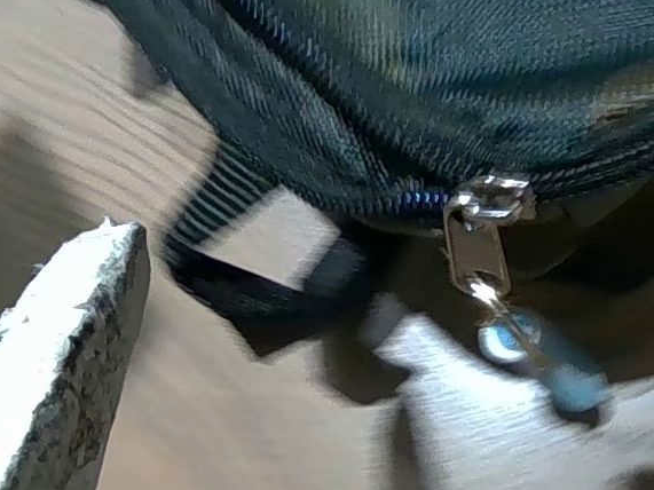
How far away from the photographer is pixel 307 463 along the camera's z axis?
0.269 meters

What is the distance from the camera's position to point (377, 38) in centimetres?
11.9

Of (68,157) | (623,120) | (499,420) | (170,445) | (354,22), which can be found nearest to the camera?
(623,120)

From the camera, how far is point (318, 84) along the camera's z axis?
4.96 inches

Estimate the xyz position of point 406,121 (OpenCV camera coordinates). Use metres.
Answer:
(0.012, -0.019, 0.115)

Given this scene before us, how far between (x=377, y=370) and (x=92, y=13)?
0.209 m

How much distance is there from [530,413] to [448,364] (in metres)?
0.033

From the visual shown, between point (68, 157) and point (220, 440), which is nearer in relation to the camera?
point (220, 440)

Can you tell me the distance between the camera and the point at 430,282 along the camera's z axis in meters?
0.266

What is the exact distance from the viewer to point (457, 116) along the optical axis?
0.111 m

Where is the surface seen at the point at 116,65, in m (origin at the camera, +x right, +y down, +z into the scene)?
(-0.092, -0.078, 0.334)

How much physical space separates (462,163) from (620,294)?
0.158 m

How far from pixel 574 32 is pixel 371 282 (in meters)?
0.175

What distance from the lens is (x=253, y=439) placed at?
0.912 ft

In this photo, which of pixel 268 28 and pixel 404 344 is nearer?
pixel 268 28

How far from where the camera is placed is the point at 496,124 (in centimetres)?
10.8

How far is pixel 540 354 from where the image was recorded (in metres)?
0.248

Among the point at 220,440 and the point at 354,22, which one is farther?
the point at 220,440

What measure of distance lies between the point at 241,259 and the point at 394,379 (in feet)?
0.254

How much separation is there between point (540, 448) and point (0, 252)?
24.6 centimetres

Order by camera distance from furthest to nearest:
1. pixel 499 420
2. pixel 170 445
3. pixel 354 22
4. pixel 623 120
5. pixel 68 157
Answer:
pixel 68 157
pixel 170 445
pixel 499 420
pixel 354 22
pixel 623 120

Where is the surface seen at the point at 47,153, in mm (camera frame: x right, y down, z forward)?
(-124, -40, 338)

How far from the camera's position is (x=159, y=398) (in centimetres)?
29.5
